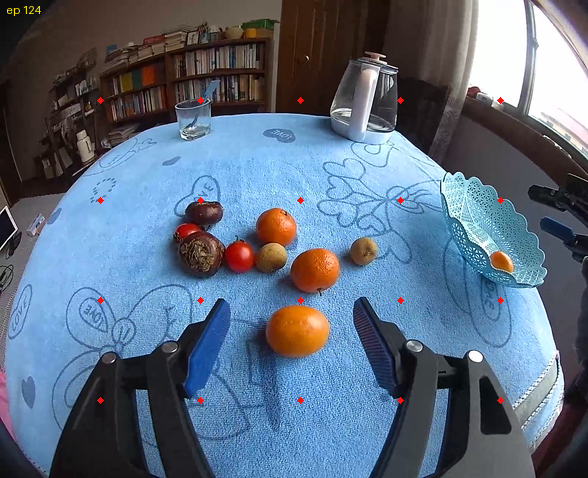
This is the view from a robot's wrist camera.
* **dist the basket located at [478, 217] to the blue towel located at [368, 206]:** 21 cm
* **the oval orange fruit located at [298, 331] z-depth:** 12 cm
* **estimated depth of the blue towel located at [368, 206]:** 28 cm
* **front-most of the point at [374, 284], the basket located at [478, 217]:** the point at [374, 284]
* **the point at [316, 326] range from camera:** 12 cm
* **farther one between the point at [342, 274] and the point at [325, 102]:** the point at [325, 102]
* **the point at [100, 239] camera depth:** 20 cm
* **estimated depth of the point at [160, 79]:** 126 cm
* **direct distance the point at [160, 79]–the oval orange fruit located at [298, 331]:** 210 cm
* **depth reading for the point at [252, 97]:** 146 cm
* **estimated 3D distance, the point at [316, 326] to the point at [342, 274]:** 9 cm
